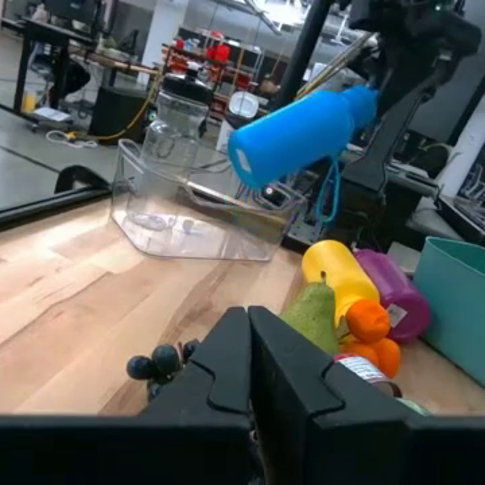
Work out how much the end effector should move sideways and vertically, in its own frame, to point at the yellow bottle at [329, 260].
Right 137 millimetres and down 145 millimetres.

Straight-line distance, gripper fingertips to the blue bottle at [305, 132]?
approx 410 millimetres

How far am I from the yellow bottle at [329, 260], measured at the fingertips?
About 450 millimetres.

